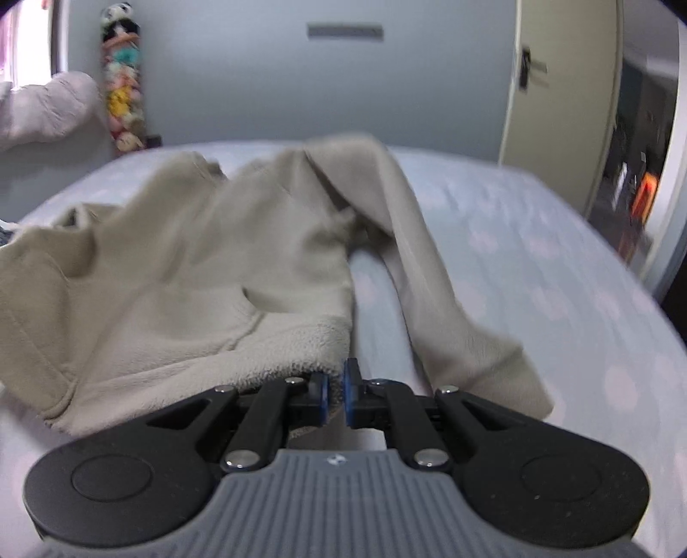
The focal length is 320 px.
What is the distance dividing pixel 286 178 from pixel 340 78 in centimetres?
137.1

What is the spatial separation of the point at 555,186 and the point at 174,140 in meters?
2.36

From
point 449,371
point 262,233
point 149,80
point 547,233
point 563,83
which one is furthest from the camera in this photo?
point 149,80

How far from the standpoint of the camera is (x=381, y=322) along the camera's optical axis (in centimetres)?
33.4

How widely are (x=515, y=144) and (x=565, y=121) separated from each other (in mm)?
373

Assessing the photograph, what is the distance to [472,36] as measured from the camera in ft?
3.82

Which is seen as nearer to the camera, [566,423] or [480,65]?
[566,423]

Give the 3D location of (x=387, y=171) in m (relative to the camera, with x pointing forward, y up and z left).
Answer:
(0.314, 0.124, -0.045)

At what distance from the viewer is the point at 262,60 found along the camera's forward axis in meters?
1.36

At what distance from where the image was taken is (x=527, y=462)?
0.05m

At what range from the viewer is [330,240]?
40.4 centimetres

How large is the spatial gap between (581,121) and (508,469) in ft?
6.80

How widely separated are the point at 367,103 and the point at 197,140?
1038 millimetres

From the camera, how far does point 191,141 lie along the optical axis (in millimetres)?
1671

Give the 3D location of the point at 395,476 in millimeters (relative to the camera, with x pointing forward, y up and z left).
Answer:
(53, -35, -10)

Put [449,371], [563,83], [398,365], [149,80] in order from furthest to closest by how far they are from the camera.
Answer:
[149,80] > [563,83] > [398,365] > [449,371]

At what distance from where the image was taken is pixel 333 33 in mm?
1259

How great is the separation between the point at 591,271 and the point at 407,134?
1.40 m

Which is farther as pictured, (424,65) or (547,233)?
(424,65)

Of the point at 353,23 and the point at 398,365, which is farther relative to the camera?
the point at 353,23

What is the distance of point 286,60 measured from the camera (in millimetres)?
1363

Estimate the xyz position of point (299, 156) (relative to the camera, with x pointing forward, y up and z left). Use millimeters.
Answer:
(437, 197, 64)

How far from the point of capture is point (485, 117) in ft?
4.71
